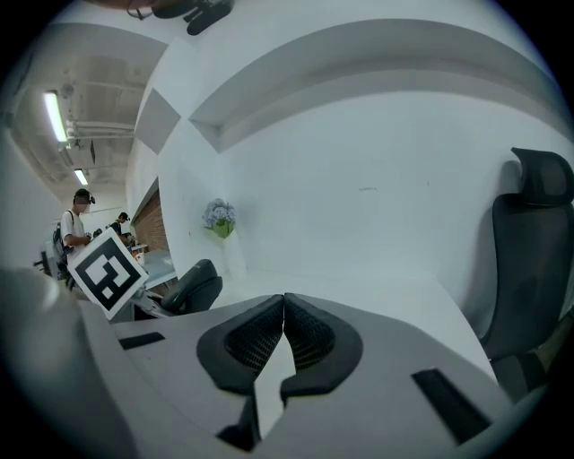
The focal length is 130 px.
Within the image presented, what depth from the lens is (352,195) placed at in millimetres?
366

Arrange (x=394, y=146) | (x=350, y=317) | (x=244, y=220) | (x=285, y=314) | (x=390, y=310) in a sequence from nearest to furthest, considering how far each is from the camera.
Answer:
(x=350, y=317) < (x=285, y=314) < (x=390, y=310) < (x=394, y=146) < (x=244, y=220)

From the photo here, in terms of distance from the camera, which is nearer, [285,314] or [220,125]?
[285,314]

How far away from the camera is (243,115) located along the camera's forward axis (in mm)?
471

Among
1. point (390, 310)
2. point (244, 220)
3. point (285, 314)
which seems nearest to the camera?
point (285, 314)

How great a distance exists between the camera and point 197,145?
47.5 centimetres

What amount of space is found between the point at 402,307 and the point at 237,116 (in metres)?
0.880

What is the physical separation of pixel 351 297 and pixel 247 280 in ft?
1.227

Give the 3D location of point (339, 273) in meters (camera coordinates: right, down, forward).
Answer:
(0.173, 0.157, 0.422)

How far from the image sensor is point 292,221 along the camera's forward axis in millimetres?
467

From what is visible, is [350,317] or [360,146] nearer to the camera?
[350,317]

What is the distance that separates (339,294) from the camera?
13.77 inches

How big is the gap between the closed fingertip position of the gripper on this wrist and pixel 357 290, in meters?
0.345

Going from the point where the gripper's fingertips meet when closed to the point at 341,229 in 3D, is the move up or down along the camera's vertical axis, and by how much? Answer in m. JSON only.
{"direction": "up", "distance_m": 0.044}

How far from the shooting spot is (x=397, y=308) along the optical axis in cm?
23.8

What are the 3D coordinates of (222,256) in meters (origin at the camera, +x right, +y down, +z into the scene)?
(-0.294, 0.136, 0.575)

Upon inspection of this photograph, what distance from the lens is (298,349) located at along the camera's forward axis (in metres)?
0.078

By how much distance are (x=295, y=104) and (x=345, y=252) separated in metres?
0.530

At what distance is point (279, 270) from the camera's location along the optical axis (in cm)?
53.3

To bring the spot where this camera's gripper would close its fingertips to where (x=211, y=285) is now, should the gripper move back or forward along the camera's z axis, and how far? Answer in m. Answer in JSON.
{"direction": "forward", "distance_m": 0.074}

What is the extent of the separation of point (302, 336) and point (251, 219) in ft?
1.668

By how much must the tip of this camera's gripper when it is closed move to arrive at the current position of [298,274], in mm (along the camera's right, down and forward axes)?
(48, 129, 389)

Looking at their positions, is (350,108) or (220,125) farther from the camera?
(220,125)

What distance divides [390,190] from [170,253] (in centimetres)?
105.9

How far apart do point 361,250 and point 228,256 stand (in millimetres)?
479

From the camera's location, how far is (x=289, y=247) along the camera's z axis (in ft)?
1.614

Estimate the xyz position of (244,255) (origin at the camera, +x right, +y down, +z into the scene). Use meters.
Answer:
(-0.201, 0.132, 0.609)
